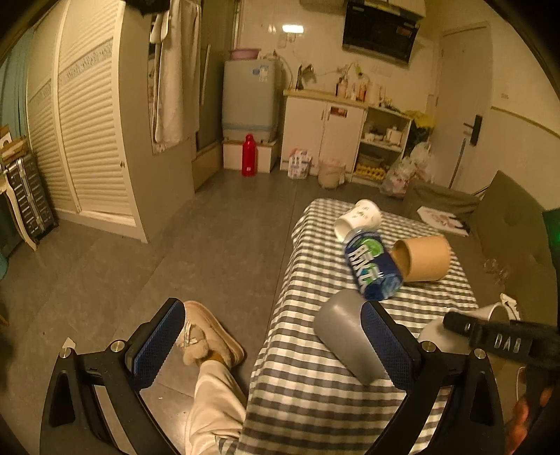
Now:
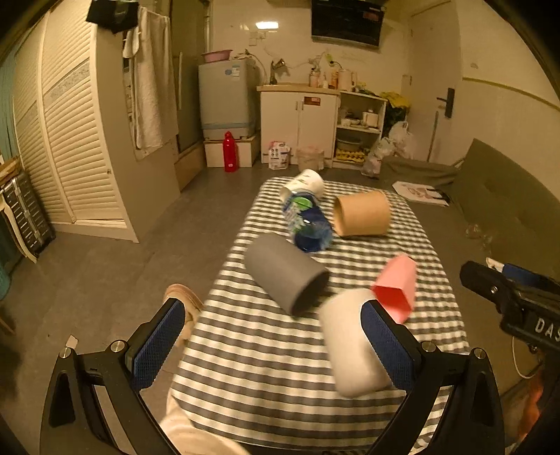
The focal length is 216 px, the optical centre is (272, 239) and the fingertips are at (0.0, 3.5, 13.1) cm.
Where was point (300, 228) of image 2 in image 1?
[375, 279]
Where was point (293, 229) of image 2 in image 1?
[364, 277]
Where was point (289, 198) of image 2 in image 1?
[355, 237]
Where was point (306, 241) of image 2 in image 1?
[375, 291]
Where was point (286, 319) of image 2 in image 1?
[358, 383]
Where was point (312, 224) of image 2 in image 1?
[386, 274]
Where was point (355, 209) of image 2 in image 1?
[422, 258]
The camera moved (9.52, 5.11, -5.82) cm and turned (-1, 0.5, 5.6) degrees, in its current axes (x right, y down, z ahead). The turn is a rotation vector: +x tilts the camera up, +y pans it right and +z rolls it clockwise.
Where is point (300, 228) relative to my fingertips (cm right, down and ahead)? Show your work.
In image 1: (375, 279)
Lens distortion: too large to triangulate
Depth: about 31.6 cm
Right of the camera = (x - centre x) * depth / focal length = (300 - 272) * 31.6 / 216 = 4.1 cm
Down from the camera = (y - centre y) * depth / focal length = (228 - 239) * 31.6 / 216 = -1.6 cm
From the fingertips = (right, down, depth) - fingertips = (4.1, -1.6, 31.6) - (0.0, 3.5, 13.1) = (4.1, -5.1, 18.5) cm
Would closing now pinch that exact spot? no
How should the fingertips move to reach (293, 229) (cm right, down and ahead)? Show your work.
In image 1: (364, 277)
Lens distortion: too large to triangulate
Depth: about 33.0 cm
Right of the camera = (x - centre x) * depth / focal length = (293 - 272) * 33.0 / 216 = 3.2 cm
Down from the camera = (y - centre y) * depth / focal length = (229 - 239) * 33.0 / 216 = -1.5 cm
From the fingertips = (right, down, depth) - fingertips = (3.2, -1.5, 33.0) - (0.0, 3.5, 13.1) = (3.2, -5.0, 19.9) cm
Would closing now pinch that exact spot? no
